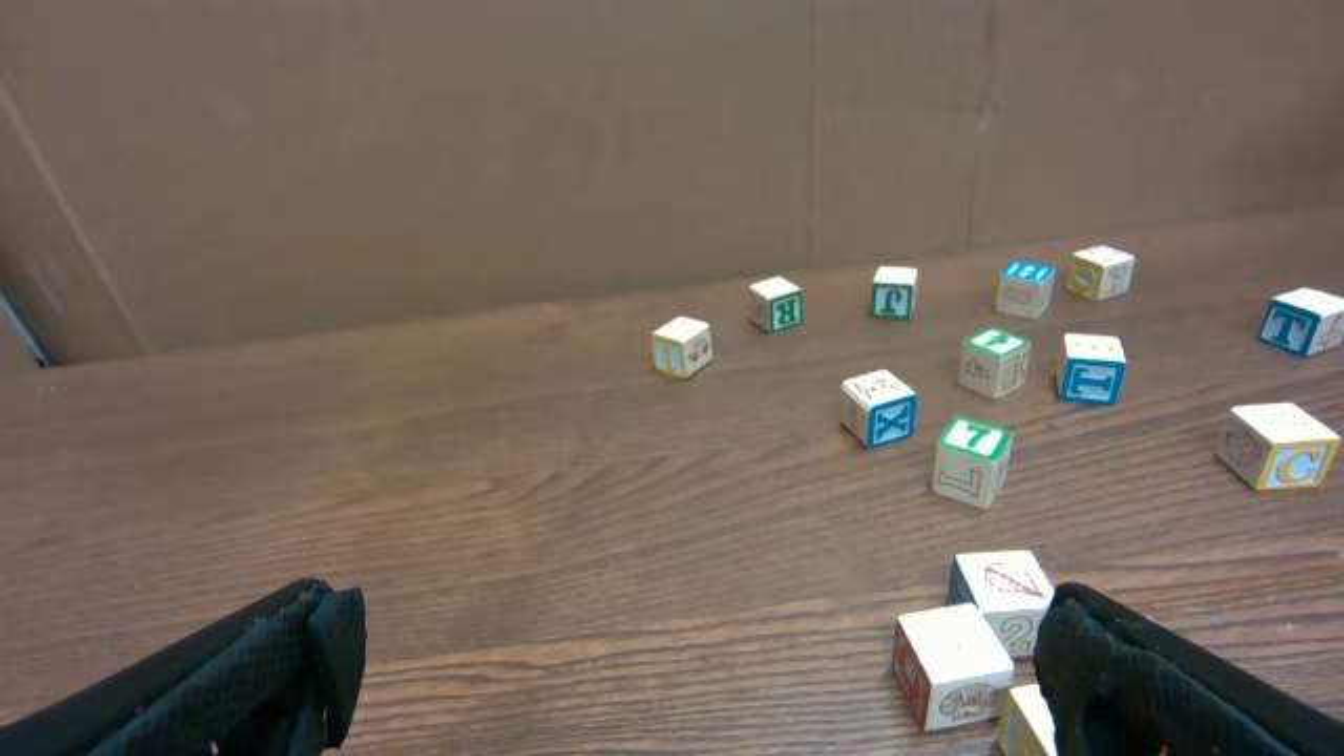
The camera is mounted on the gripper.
If this image were projected onto a thin screen and watched from in front of the screen, would the block near 1275,444 appear to the left or right of the yellow-faced cube near 683,345?
Right

Scanning this image left to right, as in English, would you reach the block near 1275,444 after or before the centre?
After

Towing the yellow-faced cube near 683,345 and the block near 1275,444 away from the lens together, is the yellow-faced cube near 683,345 the trailing one?
No

